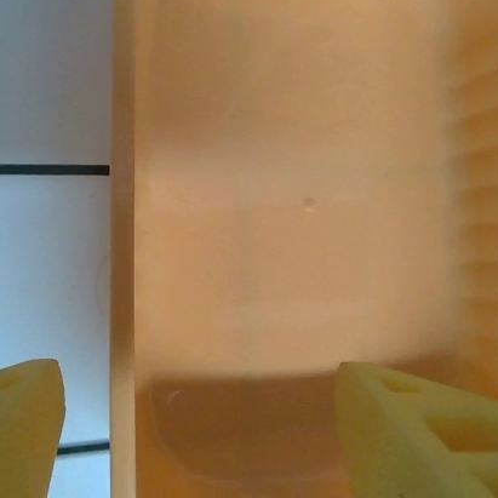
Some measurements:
Query: Right or left: which way to slide the gripper toward the orange bin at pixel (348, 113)?
1) left
2) right
Result: 2) right
Query: How far to go forward till I'm level with the orange bin?
1) 0.060 m
2) 0.129 m
3) 0.275 m
Result: 2) 0.129 m
